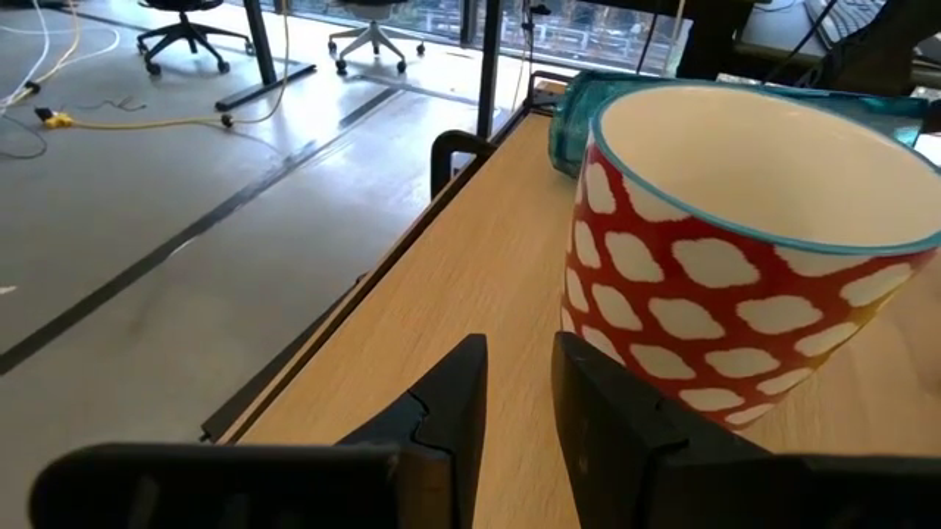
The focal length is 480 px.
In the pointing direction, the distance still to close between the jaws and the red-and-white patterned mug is 1.7 inches.
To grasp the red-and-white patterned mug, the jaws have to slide right.
